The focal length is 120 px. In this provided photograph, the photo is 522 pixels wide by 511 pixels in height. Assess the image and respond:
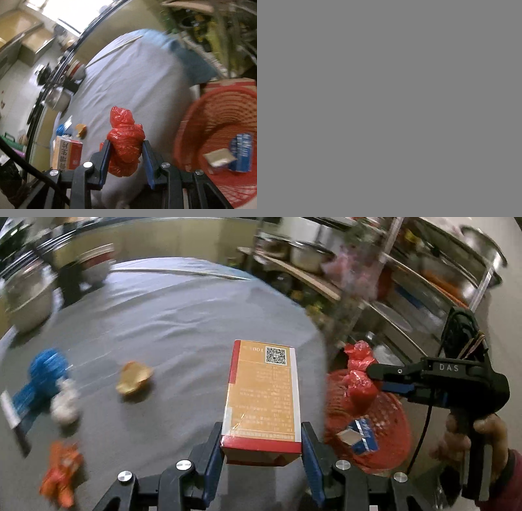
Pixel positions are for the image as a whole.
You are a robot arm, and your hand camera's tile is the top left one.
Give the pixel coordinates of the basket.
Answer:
[226,130]

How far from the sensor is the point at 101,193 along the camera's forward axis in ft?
0.643

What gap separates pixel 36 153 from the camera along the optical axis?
0.580 m

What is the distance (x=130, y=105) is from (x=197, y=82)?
23.9 centimetres

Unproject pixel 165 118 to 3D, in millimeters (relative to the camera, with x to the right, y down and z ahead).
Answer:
(66, 23, 196)

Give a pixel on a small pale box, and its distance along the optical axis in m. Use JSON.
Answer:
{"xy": [219, 158], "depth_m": 0.171}

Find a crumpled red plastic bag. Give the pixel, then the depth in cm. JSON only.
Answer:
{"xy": [125, 145], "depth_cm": 10.4}

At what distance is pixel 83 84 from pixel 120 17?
3.845 feet

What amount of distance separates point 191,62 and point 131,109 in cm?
25.7

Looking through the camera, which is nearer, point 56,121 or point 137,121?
point 137,121

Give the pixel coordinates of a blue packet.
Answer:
[241,154]

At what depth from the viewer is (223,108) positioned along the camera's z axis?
21.1cm

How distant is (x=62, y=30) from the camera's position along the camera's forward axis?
1580 mm

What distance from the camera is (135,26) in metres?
1.296

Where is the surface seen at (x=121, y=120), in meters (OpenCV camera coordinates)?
(-0.008, 0.017, 0.123)

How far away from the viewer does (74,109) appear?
0.530 m

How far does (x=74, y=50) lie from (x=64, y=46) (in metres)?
0.453

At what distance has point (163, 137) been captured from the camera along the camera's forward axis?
0.191 metres

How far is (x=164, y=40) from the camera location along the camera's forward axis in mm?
293

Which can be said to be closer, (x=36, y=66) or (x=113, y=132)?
(x=113, y=132)

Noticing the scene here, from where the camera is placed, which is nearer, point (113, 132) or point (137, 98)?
point (113, 132)
